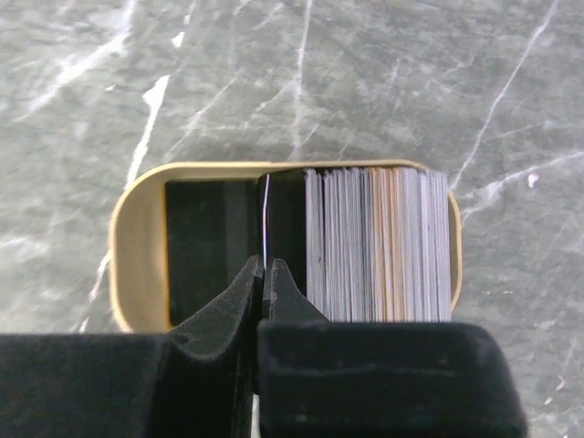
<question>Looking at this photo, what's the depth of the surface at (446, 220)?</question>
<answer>roughly 21.3 centimeters</answer>
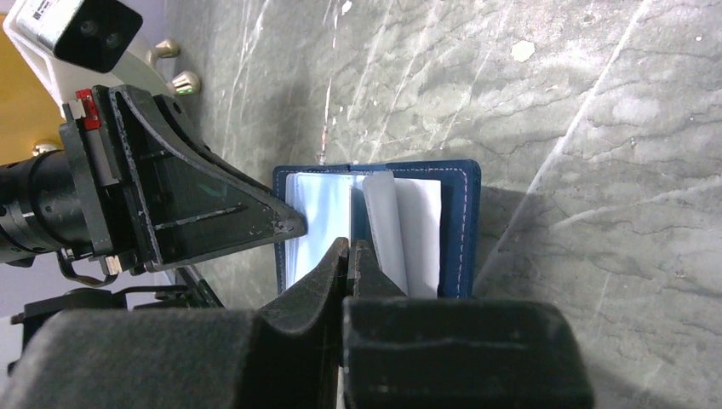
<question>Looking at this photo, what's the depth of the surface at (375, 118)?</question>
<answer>roughly 18.1 centimeters</answer>
